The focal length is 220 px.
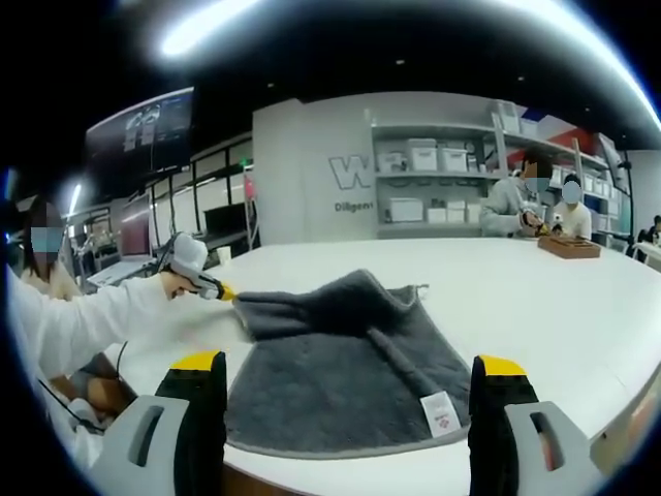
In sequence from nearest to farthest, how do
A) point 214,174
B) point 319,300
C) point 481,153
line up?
point 319,300 < point 481,153 < point 214,174

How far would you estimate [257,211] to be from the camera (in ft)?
9.159

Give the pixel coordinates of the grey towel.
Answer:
[346,377]

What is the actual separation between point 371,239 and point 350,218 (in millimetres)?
392

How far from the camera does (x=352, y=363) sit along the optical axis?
27.8cm

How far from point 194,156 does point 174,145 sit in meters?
4.191

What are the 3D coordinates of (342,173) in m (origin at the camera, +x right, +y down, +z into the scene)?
(-0.015, -1.130, 2.755)

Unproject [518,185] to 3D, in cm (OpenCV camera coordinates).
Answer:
(111.0, -45.9, 99.3)

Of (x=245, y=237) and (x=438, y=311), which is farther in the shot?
(x=245, y=237)

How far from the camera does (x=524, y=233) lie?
97.7 centimetres

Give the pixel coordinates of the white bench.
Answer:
(537, 300)

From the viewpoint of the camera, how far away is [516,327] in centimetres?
29.7

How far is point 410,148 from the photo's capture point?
1.966 m

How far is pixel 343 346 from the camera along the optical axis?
1.050ft

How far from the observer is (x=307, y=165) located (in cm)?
276.9

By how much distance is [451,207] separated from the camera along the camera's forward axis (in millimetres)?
2298

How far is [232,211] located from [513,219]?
11.494 feet

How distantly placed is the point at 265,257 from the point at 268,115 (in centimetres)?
259.9

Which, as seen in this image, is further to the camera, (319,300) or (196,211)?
(196,211)
